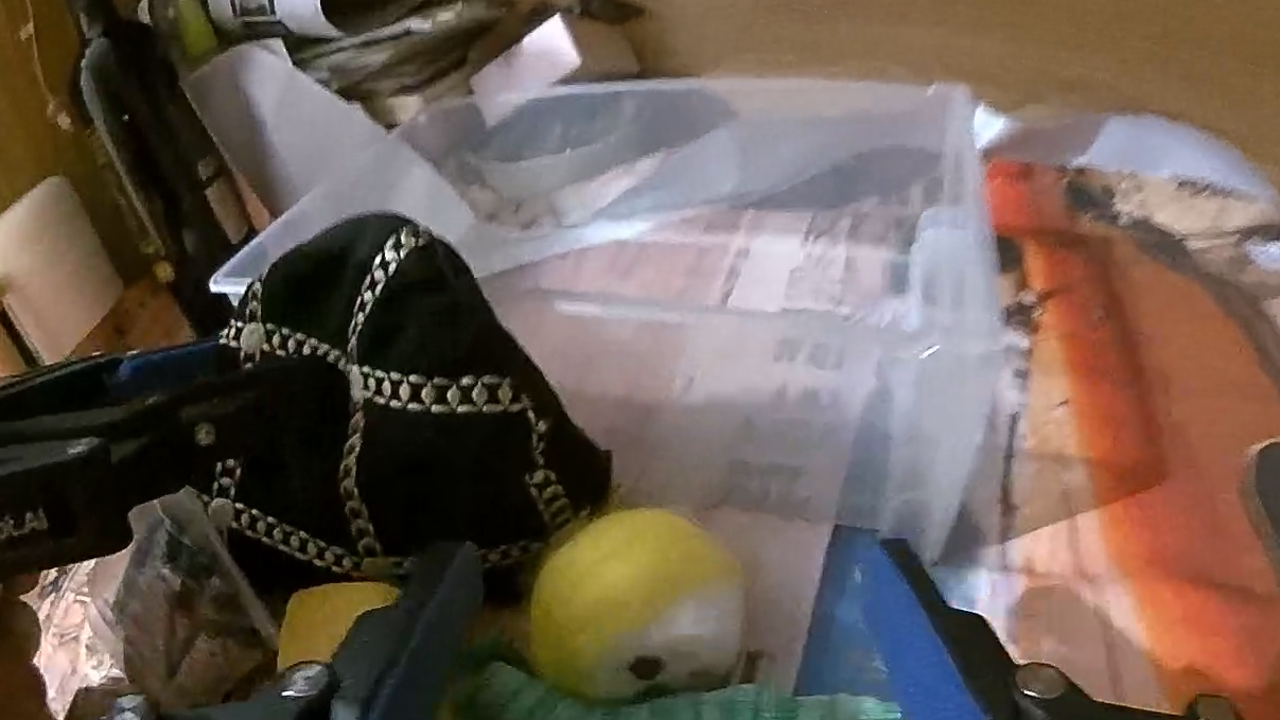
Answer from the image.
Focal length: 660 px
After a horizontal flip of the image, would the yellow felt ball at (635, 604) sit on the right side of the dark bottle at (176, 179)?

no

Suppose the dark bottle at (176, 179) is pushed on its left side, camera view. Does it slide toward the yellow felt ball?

yes

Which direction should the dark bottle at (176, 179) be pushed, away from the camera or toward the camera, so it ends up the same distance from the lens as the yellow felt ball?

toward the camera

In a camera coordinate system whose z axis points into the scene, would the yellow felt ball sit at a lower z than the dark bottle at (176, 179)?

yes

